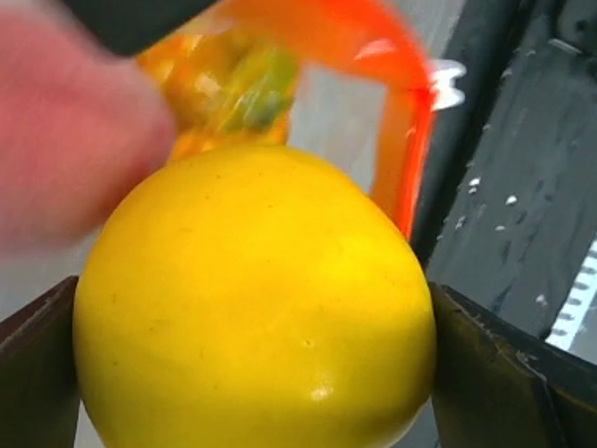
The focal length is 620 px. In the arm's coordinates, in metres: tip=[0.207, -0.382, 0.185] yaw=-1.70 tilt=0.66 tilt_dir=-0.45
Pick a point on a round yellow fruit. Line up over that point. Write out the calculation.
Round yellow fruit: at (253, 313)
Going straight down, the gripper lands at: (260, 289)
Gap right in the image ~ -0.011 m
Gap up in the image ~ 0.012 m, after correcting for the viewing angle (in raw pixels, the point is below the landing spot)
Image right, in the arm's axes = (cos(yaw), sin(yaw)) = (cos(-1.70), sin(-1.70)) = (-0.129, -0.992)
Image up, in the arm's axes = (-sin(yaw), cos(yaw)) = (0.992, -0.129)
Move = gap right * image right + gap up * image up = -0.011 * (-0.129, -0.992) + 0.012 * (0.992, -0.129) = (0.013, 0.009) m
Target = tip + move = (0.207, -0.382) + (0.013, 0.009) = (0.220, -0.373) m
Length of the move = sqrt(0.013**2 + 0.009**2) = 0.016 m
Lined up before moving (within 0.02 m)? 0.016 < 0.02, so yes
